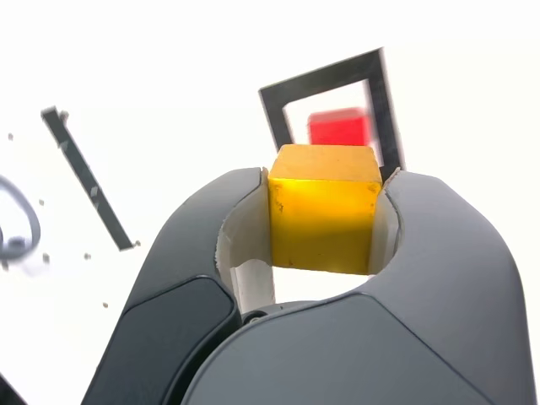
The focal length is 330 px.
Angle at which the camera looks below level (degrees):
64
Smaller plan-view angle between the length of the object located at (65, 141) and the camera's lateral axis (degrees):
71
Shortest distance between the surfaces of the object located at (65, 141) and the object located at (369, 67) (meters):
0.17
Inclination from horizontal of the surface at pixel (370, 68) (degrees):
1
